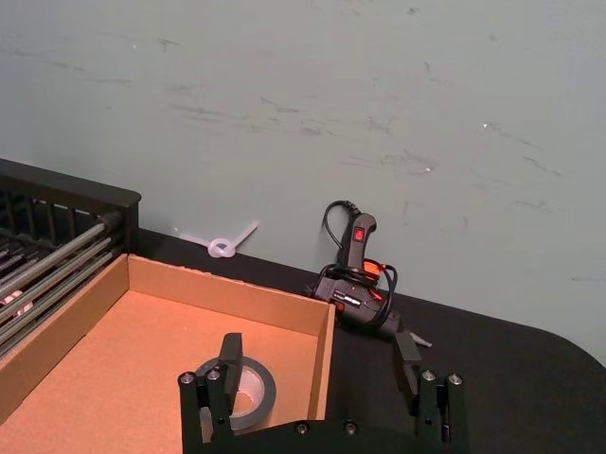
I want to know how far the spot at pixel (216, 26) is from the camera.
0.345 m
In terms of depth, which comes first from the camera: the spot at pixel (290, 326) or the spot at pixel (32, 114)?
the spot at pixel (290, 326)
Along the viewing direction, how far away is the spot at pixel (87, 115)?
0.416 m
Give the depth of the spot at pixel (227, 93) relative to the camera.
0.369 m
Is the spot at pixel (276, 141) in excess of 0.2 m from the lens? Yes or no?
yes
